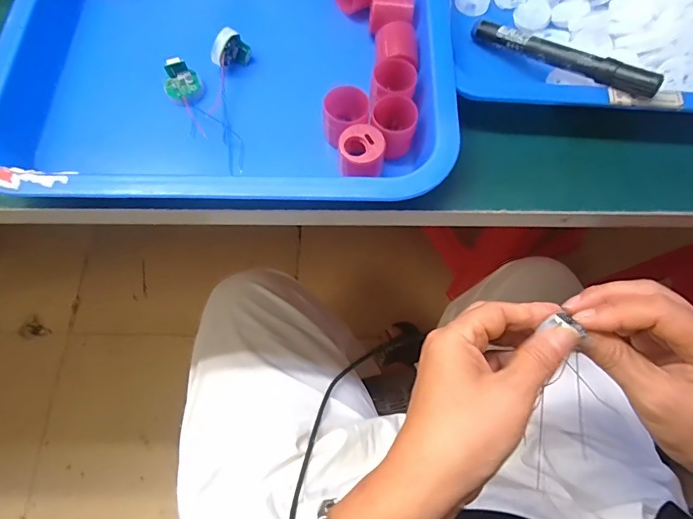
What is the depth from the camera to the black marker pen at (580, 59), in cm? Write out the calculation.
Edge pixels: (472, 30), (659, 89)
True size across the view ≈ 13.3 cm
Size in the image = √((659 − 472)² + (89 − 30)²) = 196 px
Focal length ≈ 450 px
Depth = focal length × true size / size in the image = 450 × 13.3 / 196 = 30.5 cm
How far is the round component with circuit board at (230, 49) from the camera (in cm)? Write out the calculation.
Edge pixels: (210, 51), (251, 51)
True size across the view ≈ 2.9 cm
Size in the image = 251 − 210 = 41 px
Depth = focal length × true size / size in the image = 450 × 2.9 / 41 = 31.8 cm
